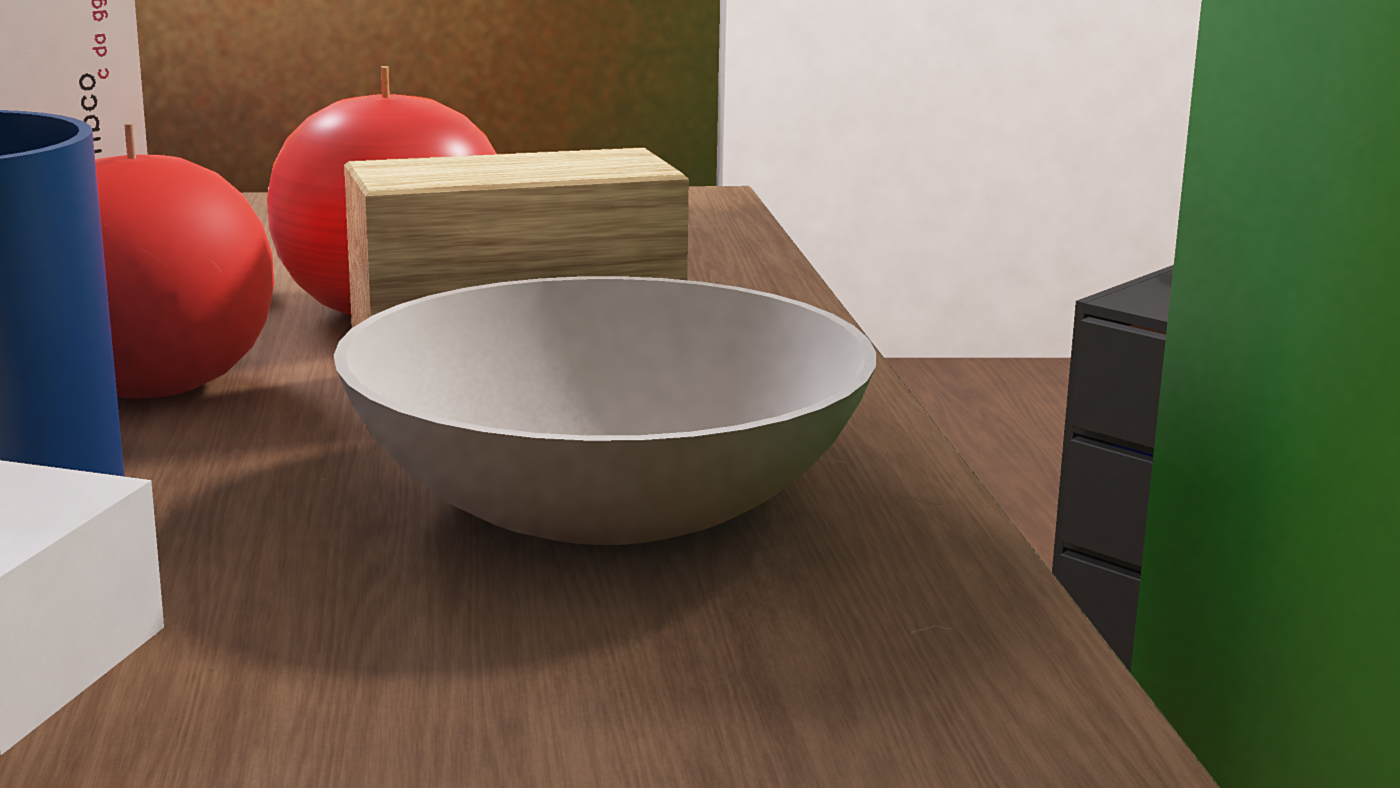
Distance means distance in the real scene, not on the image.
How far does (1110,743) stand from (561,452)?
132mm

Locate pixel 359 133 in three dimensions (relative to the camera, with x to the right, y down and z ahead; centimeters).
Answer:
(-11.1, -8.5, 58.7)

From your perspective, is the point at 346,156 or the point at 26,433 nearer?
the point at 26,433

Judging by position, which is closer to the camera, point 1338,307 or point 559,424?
point 559,424

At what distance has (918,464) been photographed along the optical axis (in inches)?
19.84

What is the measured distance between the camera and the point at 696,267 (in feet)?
2.30

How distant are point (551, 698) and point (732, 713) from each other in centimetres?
3.8

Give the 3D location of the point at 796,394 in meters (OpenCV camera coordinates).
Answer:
(0.026, 0.000, 0.492)

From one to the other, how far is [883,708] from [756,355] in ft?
0.52

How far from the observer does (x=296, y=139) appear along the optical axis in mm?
600

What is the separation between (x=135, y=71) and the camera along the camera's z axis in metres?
0.59

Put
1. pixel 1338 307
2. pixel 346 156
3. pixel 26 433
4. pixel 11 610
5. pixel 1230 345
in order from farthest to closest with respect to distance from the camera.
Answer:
pixel 1230 345 > pixel 1338 307 > pixel 346 156 > pixel 26 433 > pixel 11 610

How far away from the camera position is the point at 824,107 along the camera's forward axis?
300.7 centimetres

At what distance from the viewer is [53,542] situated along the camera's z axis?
14.07 inches

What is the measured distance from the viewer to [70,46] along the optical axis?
575 millimetres

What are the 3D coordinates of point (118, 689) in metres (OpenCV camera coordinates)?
(-0.120, 0.061, 0.373)

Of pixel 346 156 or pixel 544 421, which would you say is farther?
pixel 346 156

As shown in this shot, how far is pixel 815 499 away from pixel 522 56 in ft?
1.84

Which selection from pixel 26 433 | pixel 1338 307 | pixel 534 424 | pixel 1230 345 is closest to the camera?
pixel 26 433

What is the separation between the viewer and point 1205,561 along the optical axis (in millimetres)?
872

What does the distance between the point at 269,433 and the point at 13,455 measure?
0.320 ft

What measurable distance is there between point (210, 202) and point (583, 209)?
10.8cm

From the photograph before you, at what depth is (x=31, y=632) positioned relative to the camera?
0.35 m
